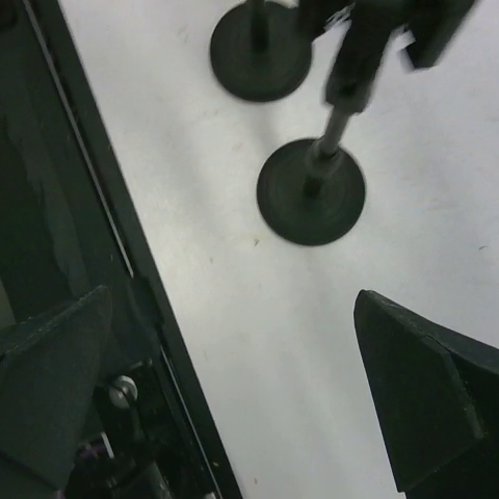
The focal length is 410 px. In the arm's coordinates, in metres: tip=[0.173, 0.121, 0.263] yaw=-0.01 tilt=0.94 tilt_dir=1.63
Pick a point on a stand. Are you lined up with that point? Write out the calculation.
Stand: at (259, 54)
Going straight down, the gripper lands at: (260, 283)
Gap right in the picture ≈ -0.002 m
Gap up in the picture ≈ 0.235 m
Picture right, in the arm's axes = (cos(yaw), sin(yaw)) = (cos(-0.01), sin(-0.01)) = (1.000, -0.010)
Picture up, in the arm's axes = (-sin(yaw), cos(yaw)) = (0.010, 1.000)
Move = gap right × picture right + gap up × picture up = -0.002 × (1.000, -0.010) + 0.235 × (0.010, 1.000) = (0.000, 0.235) m
Target = tip + move = (0.173, 0.121) + (0.000, 0.235) = (0.173, 0.356) m
Length of the move = √(0.000² + 0.235²) = 0.235 m
Lined up (within 0.02 m)? 0.235 ≥ 0.02, so no
